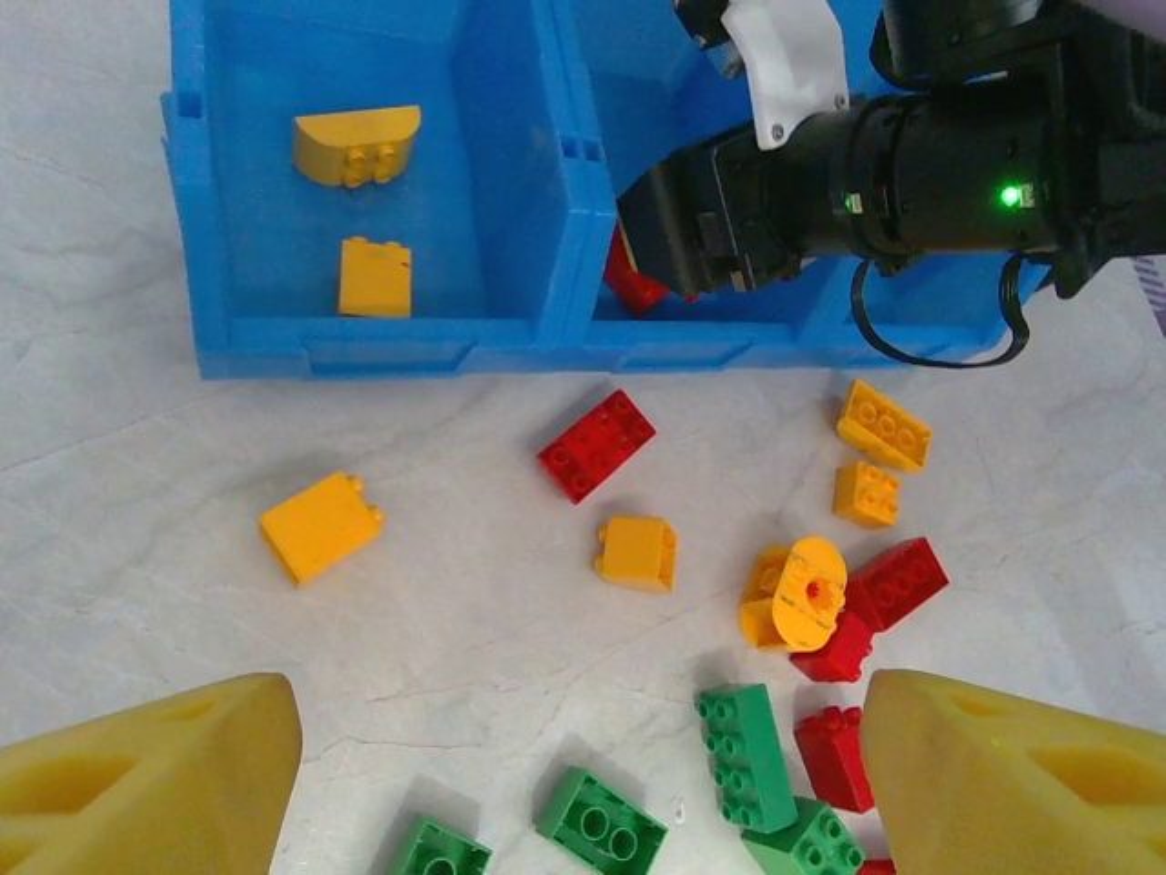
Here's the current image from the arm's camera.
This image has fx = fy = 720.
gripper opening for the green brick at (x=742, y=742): 36 mm
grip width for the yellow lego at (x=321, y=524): 39 mm
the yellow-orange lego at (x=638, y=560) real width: 37 mm
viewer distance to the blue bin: 302 mm
